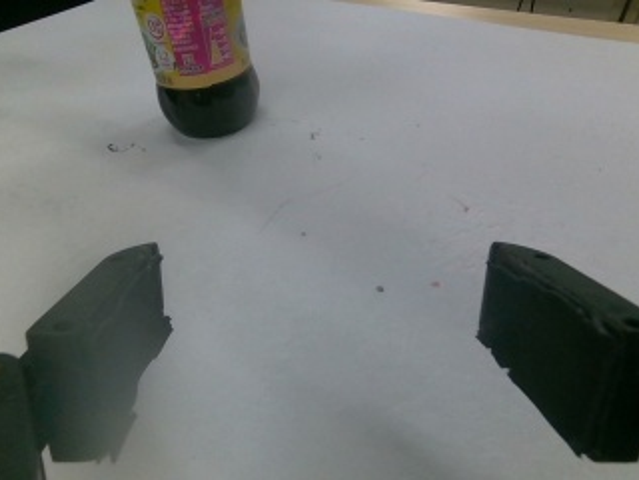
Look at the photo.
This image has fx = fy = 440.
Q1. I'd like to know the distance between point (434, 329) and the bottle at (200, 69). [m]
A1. 0.183 meters

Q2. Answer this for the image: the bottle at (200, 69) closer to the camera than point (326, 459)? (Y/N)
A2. N

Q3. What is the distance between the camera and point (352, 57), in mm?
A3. 351 millimeters

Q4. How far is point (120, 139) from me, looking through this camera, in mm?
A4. 278 millimeters

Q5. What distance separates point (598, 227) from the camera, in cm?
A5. 19.8 centimeters

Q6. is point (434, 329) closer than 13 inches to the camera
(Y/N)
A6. Y

